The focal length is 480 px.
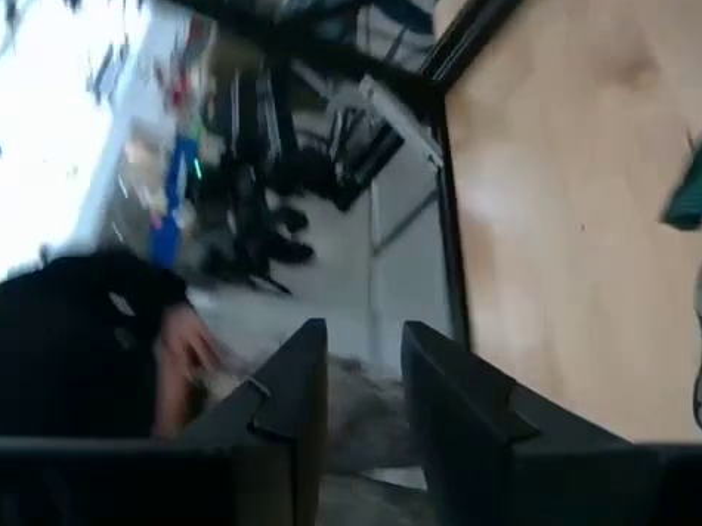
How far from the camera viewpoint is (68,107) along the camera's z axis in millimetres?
3196

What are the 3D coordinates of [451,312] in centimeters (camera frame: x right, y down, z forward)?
(10.3, 5.1, 50.1)

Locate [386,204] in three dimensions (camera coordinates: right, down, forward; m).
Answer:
(0.195, -0.329, 2.722)

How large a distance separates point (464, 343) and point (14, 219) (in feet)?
10.876

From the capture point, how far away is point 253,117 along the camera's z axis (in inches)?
31.72

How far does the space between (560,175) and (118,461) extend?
43.3 centimetres

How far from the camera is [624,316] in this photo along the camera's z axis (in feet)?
1.074

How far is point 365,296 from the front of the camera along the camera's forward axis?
267.1cm

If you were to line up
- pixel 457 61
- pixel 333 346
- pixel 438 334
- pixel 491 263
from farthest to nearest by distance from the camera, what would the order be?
1. pixel 333 346
2. pixel 457 61
3. pixel 491 263
4. pixel 438 334

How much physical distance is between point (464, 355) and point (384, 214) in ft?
8.678

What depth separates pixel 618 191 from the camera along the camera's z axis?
0.356 m

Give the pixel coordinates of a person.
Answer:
(76, 352)

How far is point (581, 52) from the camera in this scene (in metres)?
0.423

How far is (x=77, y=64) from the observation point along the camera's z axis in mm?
3255

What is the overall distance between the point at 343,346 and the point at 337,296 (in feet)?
1.300

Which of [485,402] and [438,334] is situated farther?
[438,334]

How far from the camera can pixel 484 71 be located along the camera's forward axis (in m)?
0.559

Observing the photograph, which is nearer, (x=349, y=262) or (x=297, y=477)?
(x=297, y=477)
